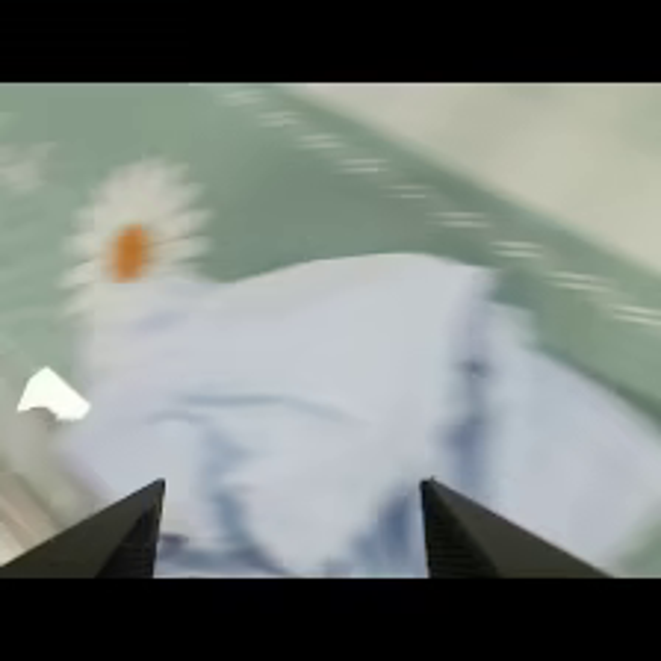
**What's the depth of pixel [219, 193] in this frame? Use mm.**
432 millimetres

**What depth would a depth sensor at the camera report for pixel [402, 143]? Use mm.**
364 millimetres

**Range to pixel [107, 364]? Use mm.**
490 millimetres

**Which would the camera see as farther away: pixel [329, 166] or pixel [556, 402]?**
pixel [329, 166]

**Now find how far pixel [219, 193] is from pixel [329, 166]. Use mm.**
80 millimetres

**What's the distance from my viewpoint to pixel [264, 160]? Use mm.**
413 millimetres

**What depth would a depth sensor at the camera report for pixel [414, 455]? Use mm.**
366 millimetres

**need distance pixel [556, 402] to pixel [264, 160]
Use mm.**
221 millimetres

